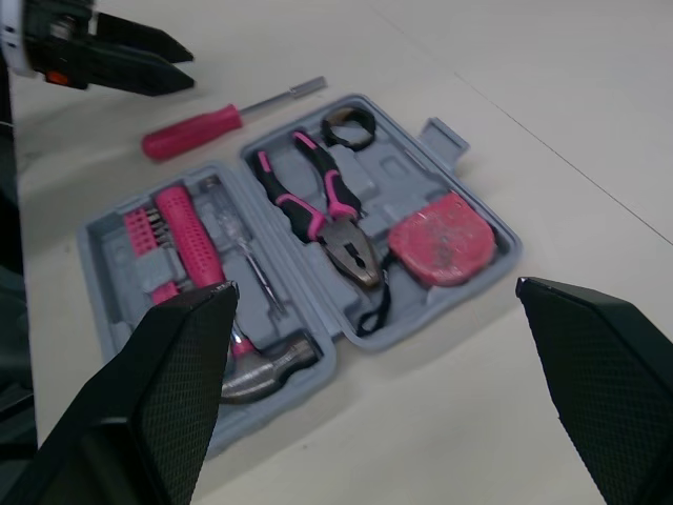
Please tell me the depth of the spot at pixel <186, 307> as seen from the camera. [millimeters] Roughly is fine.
75 mm

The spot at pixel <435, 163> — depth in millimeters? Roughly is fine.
282 mm

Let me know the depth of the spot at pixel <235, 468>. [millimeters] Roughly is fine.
220 mm

